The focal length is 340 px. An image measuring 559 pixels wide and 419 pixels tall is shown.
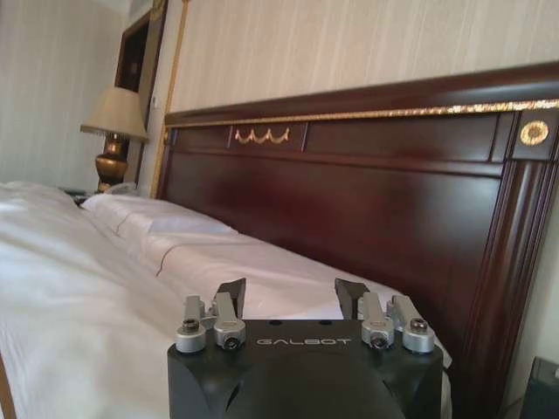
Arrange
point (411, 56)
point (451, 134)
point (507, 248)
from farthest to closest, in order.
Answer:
point (411, 56) > point (451, 134) > point (507, 248)

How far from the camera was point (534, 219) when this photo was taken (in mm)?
690

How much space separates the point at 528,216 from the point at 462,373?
37.2 cm

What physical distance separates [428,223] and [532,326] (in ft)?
1.016

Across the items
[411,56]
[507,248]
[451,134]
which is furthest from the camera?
[411,56]

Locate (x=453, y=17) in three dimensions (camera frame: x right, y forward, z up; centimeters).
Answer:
(49.7, 94.5, 54.5)

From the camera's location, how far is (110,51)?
3.712 m

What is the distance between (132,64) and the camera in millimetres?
3537

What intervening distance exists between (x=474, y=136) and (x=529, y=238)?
263 millimetres

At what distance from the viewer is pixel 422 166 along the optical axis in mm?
896

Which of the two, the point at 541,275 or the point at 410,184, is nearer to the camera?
the point at 541,275

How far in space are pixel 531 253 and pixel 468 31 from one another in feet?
1.997

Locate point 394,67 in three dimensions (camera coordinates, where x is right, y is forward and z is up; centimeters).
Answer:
(37.8, 108.1, 46.0)

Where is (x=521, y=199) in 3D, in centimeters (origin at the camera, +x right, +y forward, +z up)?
(50.9, 70.0, 2.6)

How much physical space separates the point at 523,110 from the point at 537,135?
6.6 cm

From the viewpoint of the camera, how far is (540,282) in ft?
2.412

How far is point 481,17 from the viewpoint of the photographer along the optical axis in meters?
0.888

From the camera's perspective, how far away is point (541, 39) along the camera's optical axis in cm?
77.5

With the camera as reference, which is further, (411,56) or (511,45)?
(411,56)

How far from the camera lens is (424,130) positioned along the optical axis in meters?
0.908

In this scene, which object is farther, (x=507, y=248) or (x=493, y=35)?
(x=493, y=35)

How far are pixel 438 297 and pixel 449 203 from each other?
22.9cm

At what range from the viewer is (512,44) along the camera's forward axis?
32.49 inches
